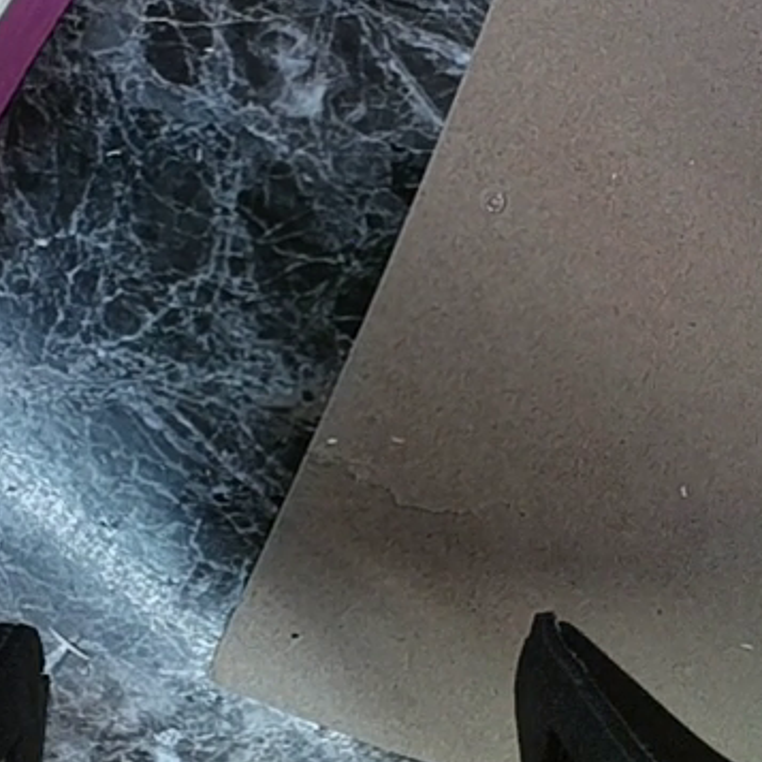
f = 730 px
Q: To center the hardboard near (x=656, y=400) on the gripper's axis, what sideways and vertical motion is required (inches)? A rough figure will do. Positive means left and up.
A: [-3, +1]
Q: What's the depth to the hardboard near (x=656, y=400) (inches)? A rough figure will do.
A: 5
